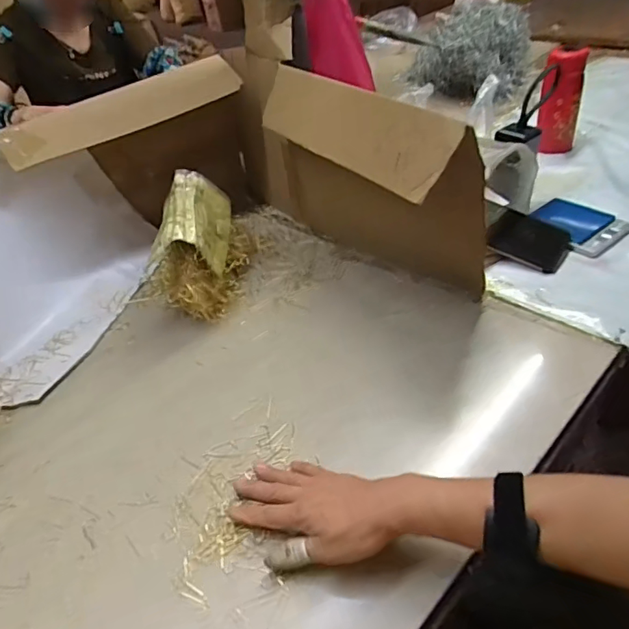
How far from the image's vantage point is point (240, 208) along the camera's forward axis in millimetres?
1013

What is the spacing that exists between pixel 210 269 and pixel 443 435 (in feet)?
1.235

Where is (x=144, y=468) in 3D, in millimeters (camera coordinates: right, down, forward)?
(-182, 164, 550)

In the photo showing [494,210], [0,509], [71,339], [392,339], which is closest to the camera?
[0,509]

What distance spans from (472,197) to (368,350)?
0.216 m

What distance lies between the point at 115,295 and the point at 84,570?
43.9 cm

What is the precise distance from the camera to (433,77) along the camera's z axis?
145.4 cm

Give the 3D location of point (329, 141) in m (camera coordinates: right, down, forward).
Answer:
(0.018, -0.218, 0.650)

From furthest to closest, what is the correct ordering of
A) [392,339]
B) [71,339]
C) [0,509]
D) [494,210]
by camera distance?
1. [494,210]
2. [71,339]
3. [392,339]
4. [0,509]

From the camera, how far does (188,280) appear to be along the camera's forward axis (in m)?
0.684

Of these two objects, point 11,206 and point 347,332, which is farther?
point 11,206

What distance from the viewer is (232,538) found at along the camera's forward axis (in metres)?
0.474

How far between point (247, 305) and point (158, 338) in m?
0.132

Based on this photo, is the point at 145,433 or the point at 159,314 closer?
the point at 145,433

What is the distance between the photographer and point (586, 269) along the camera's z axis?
2.371ft

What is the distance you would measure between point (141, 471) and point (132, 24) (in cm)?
140.4

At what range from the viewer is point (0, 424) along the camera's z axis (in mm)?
632

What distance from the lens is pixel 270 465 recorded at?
0.525 metres

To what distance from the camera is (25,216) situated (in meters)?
0.764

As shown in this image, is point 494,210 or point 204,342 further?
point 494,210

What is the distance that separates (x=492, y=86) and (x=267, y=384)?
690mm

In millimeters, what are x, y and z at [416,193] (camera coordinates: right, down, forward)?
(107, -127, 542)

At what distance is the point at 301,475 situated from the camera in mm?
495
